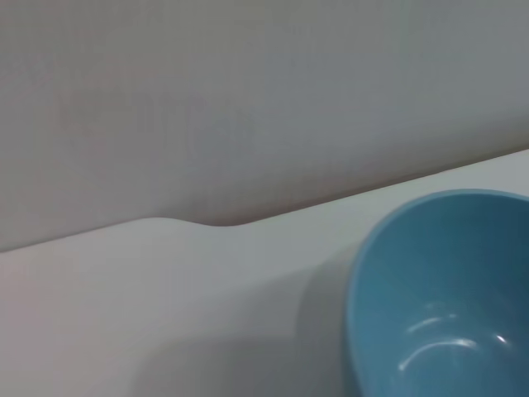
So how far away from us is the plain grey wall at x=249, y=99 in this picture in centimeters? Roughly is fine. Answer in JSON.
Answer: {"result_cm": 28}
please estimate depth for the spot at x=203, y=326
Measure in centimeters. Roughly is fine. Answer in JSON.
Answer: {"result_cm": 27}
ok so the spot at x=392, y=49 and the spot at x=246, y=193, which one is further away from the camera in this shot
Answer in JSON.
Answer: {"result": "spot at x=246, y=193"}
